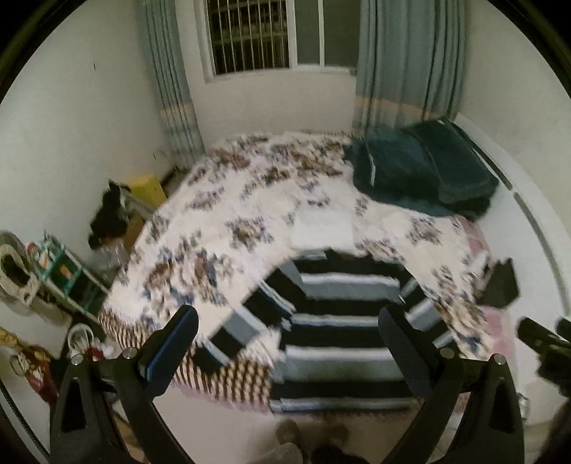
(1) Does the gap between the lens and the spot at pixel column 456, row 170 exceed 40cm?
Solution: Yes
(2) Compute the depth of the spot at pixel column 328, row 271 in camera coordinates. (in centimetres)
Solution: 80.1
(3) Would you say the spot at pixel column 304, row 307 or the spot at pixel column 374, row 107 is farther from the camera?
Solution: spot at pixel column 374, row 107
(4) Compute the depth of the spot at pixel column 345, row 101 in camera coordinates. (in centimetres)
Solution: 150.4
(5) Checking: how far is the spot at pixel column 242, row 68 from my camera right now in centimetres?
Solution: 149.8
